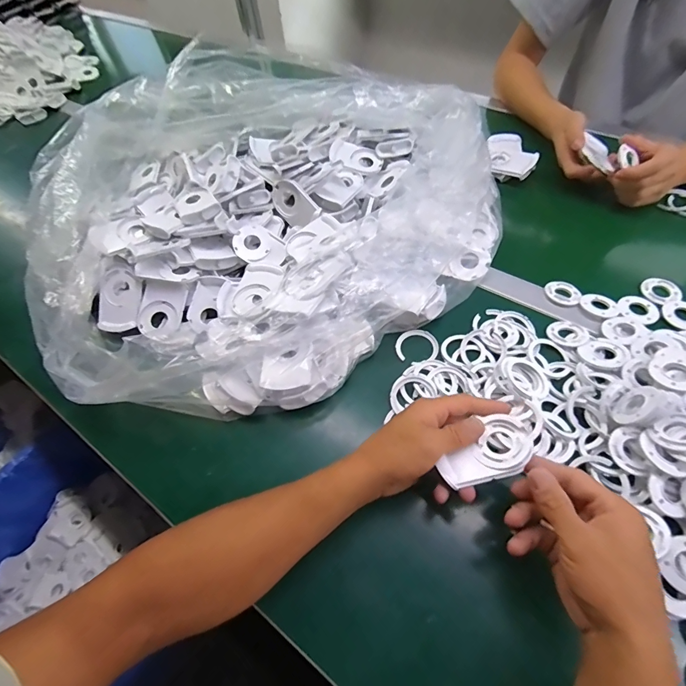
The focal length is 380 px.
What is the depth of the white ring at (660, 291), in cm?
49.3
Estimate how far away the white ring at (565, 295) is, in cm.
50.0
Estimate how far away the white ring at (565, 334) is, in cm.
46.0
